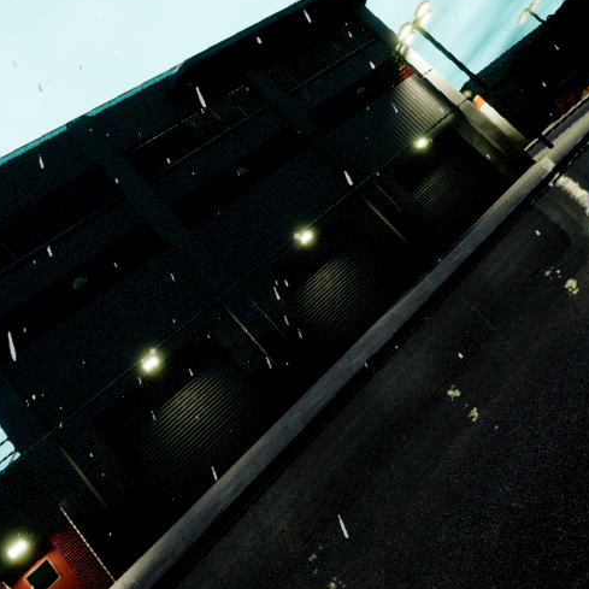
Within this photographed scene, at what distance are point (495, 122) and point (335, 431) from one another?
5200 centimetres

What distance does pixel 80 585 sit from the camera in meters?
12.5

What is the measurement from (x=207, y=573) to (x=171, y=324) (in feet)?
30.4

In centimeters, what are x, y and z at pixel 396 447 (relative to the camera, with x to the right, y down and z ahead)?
(131, 194, 505)

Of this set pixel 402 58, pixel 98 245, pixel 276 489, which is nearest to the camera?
pixel 276 489

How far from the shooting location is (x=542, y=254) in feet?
22.6

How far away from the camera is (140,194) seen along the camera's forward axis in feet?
51.7

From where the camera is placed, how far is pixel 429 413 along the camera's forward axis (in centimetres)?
512

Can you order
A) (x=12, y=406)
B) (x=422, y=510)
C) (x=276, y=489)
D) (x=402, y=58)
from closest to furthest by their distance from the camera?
(x=422, y=510) → (x=276, y=489) → (x=12, y=406) → (x=402, y=58)

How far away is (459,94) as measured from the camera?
20.0 m

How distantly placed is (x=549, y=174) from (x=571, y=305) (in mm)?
10492

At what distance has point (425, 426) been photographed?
4876mm

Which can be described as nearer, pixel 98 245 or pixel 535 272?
pixel 535 272

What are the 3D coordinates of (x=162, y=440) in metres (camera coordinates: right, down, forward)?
(-4.69, 5.12, 14.04)

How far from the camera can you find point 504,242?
1045cm

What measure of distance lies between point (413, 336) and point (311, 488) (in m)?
4.69

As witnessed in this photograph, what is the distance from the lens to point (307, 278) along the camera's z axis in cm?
1648

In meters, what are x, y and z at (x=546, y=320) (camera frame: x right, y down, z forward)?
(3.03, 0.31, 4.65)

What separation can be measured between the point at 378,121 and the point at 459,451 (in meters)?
18.5

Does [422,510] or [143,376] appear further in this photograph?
[143,376]

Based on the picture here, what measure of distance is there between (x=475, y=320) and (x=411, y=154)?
14.3 m

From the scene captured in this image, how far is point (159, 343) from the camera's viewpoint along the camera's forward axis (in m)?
14.5

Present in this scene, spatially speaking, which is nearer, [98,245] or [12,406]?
[12,406]
